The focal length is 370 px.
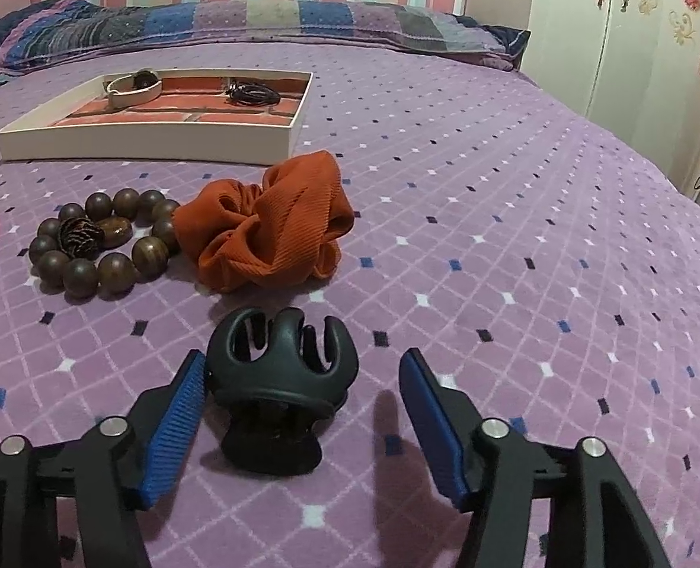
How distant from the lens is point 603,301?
0.641 ft

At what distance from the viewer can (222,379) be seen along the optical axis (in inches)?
3.85

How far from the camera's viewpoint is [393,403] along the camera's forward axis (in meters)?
0.13

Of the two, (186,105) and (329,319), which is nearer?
(329,319)

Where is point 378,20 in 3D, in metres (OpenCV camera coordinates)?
(0.120, -0.829, 0.945)

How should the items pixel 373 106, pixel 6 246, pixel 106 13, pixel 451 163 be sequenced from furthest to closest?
pixel 106 13
pixel 373 106
pixel 451 163
pixel 6 246

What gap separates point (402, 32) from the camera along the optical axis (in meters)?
0.97

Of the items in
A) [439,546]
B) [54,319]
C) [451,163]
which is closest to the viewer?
[439,546]

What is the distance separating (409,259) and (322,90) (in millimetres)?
383

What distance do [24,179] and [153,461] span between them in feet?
1.05

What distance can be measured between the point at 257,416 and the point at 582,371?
0.501 feet

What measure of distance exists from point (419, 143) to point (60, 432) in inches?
14.74

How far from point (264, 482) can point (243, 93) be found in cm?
41.4

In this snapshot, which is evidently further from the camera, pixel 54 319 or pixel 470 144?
pixel 470 144

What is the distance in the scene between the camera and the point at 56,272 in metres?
0.14

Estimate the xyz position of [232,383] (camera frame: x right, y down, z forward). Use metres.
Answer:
(-0.032, 0.028, 0.096)

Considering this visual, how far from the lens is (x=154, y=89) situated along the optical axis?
0.38 m

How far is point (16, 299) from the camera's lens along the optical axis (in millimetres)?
132

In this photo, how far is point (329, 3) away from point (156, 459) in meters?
1.26

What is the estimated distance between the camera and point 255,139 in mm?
260

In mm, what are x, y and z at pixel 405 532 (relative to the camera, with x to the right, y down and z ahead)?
(20, 79, 96)

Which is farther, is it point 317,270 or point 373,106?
point 373,106

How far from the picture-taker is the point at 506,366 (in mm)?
152
